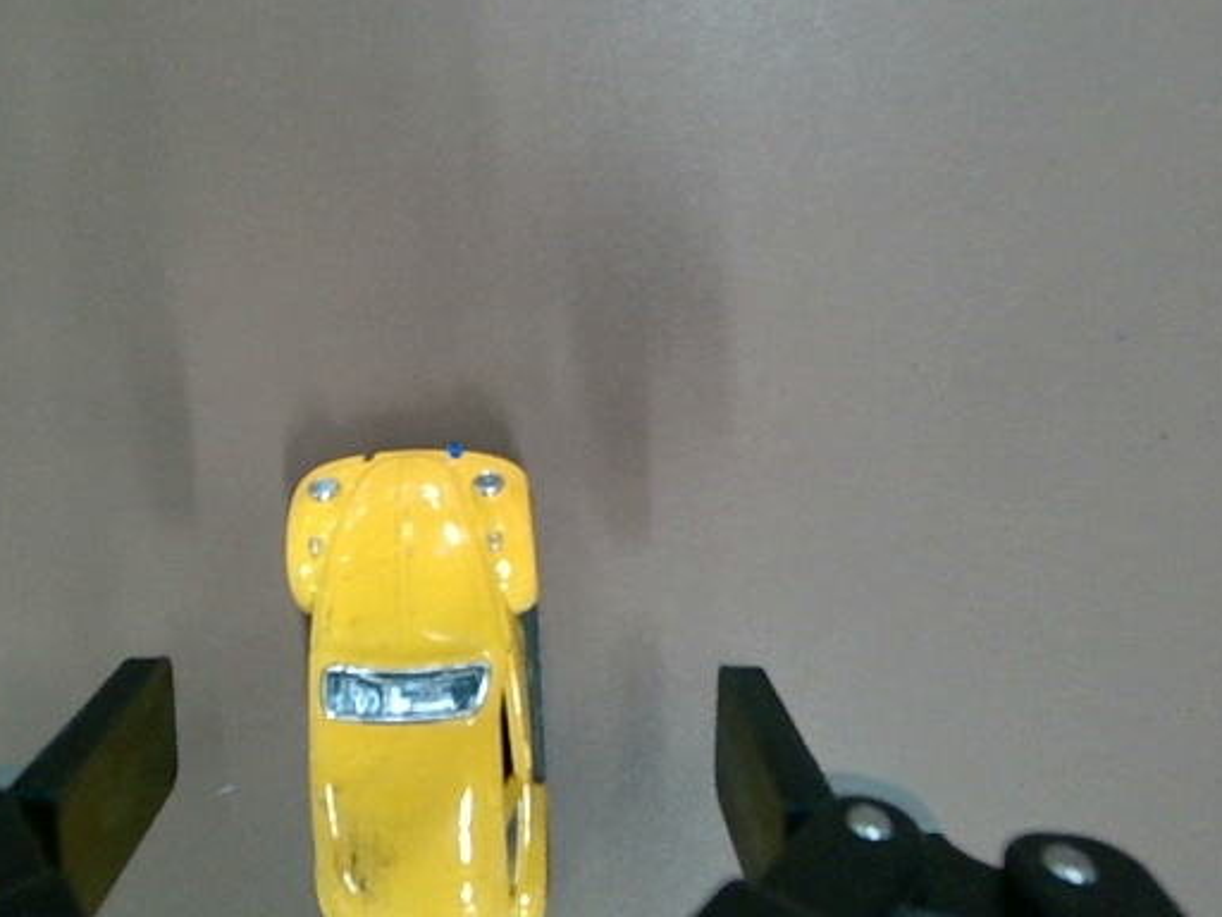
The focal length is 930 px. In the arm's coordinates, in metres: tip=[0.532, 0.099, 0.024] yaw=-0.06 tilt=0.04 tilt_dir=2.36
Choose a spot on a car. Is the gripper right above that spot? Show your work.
Car: pixel (421, 691)
Going straight down, the gripper lands at: (453, 682)
Offset right in the image ≈ -0.006 m
Offset up in the image ≈ -0.001 m
Image right, in the arm's axes = (cos(yaw), sin(yaw)) = (cos(-0.06), sin(-0.06)) = (0.998, -0.060)
Image up, in the arm's axes = (-sin(yaw), cos(yaw)) = (0.060, 0.998)
Move = offset right × image right + offset up × image up = -0.006 × (0.998, -0.060) + (-0.001) × (0.060, 0.998) = (-0.006, -0.001) m
Target = tip + move = (0.532, 0.099) + (-0.006, -0.001) = (0.526, 0.098) m
Distance to move = √((-0.006)² + (-0.001)²) = 0.006 m
Lined up (within 0.02 m)? 0.006 < 0.02, so yes
